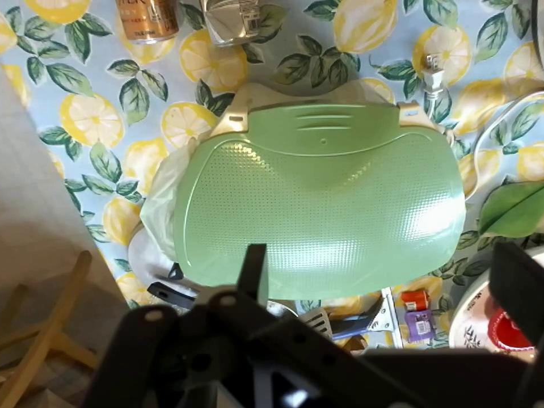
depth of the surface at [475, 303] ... 71cm.
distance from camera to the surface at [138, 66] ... 53cm.
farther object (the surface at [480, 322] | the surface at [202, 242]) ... The surface at [480, 322].
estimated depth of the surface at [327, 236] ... 33cm.
